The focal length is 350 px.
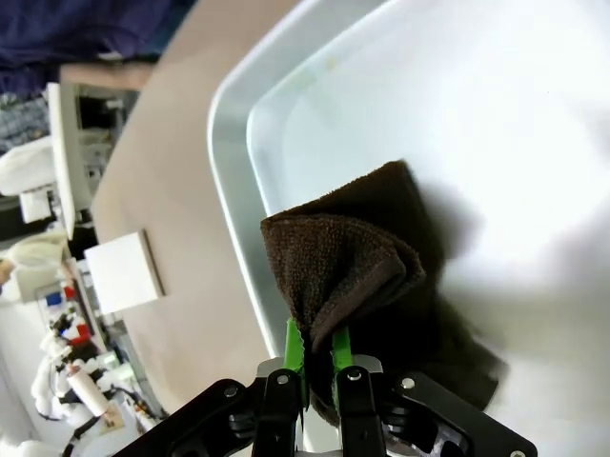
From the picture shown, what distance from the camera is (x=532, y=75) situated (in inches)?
4.22

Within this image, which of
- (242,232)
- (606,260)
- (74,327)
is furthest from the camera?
(74,327)

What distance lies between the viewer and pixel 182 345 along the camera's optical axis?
495 millimetres

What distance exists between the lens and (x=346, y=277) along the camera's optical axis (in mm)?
120

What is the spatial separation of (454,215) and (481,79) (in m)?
0.06

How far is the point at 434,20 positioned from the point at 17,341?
5.46 m

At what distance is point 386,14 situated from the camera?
14.4 cm

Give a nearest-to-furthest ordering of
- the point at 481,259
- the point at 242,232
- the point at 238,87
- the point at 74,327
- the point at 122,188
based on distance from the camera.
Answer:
the point at 481,259, the point at 238,87, the point at 242,232, the point at 122,188, the point at 74,327

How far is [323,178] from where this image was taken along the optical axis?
20.3 centimetres

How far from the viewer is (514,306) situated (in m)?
0.14

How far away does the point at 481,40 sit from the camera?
0.12 m

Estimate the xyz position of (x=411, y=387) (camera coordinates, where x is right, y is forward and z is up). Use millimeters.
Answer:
(29, 89, -43)

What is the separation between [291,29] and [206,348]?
0.38m

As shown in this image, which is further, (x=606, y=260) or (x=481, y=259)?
(x=481, y=259)

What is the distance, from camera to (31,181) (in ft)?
8.10

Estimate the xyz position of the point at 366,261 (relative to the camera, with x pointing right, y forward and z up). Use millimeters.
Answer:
(20, 118, -9)

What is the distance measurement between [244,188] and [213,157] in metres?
0.03

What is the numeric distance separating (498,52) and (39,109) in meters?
3.77

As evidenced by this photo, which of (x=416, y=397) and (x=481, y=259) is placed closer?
(x=416, y=397)

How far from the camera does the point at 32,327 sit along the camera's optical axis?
3.64m

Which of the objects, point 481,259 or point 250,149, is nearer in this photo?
point 481,259

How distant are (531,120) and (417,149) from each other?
56mm

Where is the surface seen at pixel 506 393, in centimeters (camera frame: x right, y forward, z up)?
(10.1, 14.4, -8.0)
